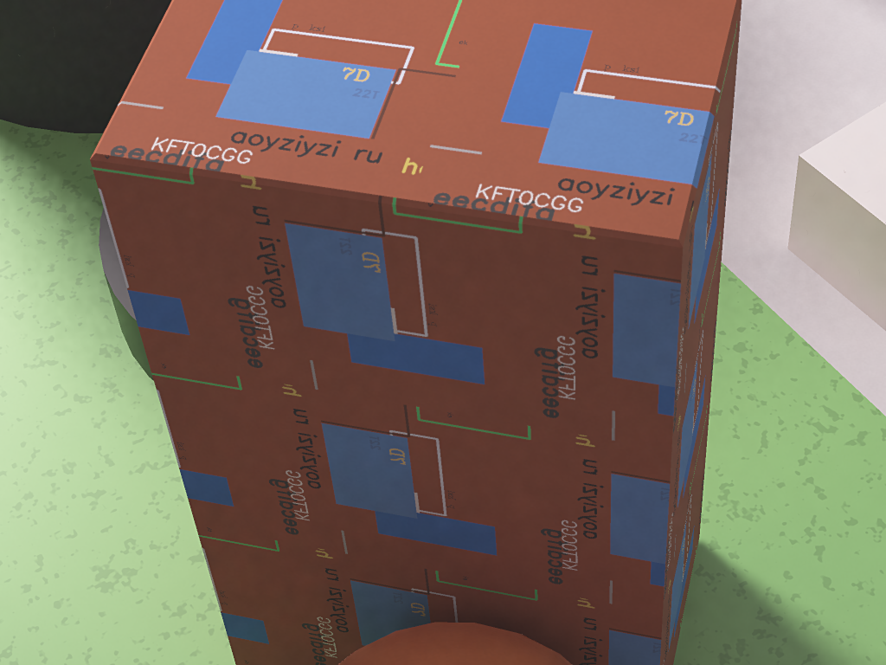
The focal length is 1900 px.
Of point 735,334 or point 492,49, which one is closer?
point 492,49

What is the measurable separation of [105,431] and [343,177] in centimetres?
19.6

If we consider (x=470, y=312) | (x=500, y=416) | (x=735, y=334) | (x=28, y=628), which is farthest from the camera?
(x=735, y=334)

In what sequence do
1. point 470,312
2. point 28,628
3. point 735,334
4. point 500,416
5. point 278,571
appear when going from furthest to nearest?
point 735,334, point 28,628, point 278,571, point 500,416, point 470,312

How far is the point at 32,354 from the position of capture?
0.489m

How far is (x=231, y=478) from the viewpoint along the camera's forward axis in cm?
36.5

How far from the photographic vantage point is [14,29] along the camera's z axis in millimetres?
512

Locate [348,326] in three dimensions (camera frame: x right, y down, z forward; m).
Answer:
(-0.016, -0.001, 0.318)

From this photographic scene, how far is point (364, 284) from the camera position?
308mm

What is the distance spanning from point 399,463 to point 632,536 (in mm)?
44

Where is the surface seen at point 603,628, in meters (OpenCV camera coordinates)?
(0.031, 0.058, 0.372)

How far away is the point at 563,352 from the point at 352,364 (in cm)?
3.9

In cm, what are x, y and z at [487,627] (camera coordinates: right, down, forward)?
(0.9, 5.7, 36.8)

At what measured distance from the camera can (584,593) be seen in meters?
0.364

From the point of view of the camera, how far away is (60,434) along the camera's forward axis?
472 millimetres

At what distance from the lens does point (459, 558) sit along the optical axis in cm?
36.6

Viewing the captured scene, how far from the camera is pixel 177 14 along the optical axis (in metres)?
0.321

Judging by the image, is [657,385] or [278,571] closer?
[657,385]

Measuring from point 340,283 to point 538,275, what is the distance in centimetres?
3.5

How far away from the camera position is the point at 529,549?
357 mm

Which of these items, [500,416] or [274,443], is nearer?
[500,416]

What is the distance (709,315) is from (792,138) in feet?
0.579

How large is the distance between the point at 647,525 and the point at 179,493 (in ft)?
0.508
